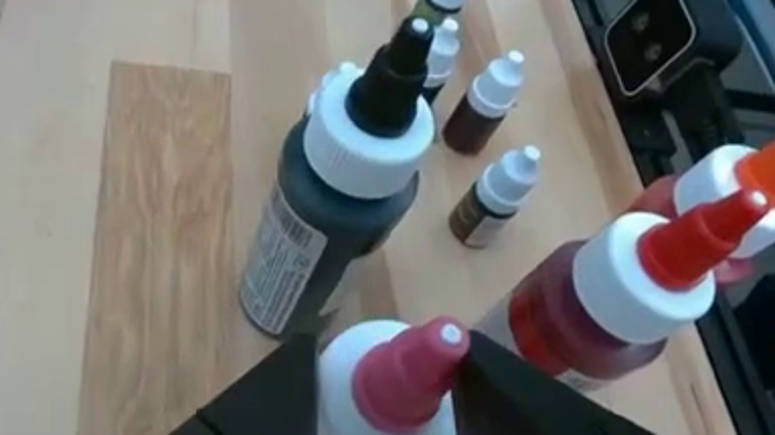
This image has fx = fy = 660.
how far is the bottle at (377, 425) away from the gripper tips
1.0 cm
